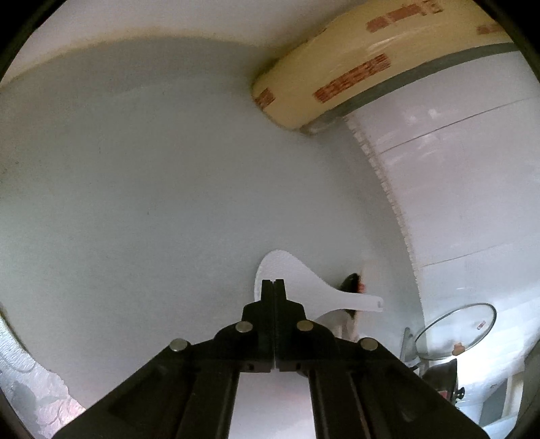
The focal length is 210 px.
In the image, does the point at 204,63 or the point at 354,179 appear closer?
the point at 204,63

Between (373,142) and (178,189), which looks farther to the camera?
(373,142)

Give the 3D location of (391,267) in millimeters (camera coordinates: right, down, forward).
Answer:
(265, 79, 388)

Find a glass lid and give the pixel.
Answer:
(456, 331)

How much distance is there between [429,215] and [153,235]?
0.442 metres

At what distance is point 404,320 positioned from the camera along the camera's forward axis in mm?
423

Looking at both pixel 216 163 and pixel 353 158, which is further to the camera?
pixel 353 158

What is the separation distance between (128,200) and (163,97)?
0.087m

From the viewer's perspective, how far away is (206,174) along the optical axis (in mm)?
133

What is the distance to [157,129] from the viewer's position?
4.40 inches

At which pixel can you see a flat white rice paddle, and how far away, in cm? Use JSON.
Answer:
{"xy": [297, 274], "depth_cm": 17.0}

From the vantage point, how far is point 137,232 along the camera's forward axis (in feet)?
0.308

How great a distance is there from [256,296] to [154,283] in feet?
0.225

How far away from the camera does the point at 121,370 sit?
0.067 meters

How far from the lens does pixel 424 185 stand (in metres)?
0.300

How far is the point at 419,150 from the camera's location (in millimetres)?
272

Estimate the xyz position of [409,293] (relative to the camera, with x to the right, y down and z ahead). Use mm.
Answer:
(352, 155, 416)

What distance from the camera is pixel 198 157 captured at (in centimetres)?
13.2

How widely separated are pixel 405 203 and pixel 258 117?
319 mm

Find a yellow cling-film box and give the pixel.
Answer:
(338, 68)
